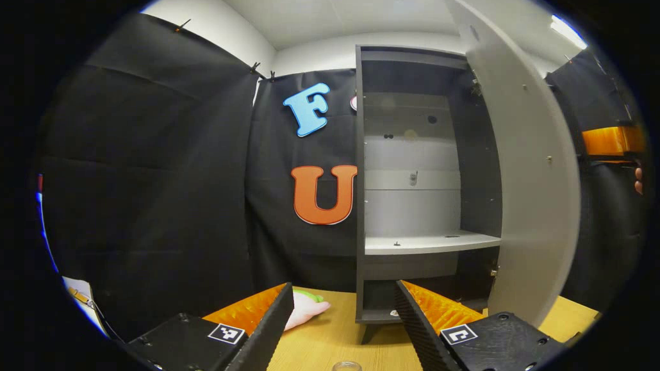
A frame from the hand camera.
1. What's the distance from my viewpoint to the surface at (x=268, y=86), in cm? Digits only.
112.2
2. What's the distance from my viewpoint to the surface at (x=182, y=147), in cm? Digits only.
69.8
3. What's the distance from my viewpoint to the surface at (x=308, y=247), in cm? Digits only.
89.9
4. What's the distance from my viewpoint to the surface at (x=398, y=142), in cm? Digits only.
68.4
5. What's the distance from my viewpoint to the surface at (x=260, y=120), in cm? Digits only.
107.7
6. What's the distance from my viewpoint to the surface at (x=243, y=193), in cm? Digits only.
98.3
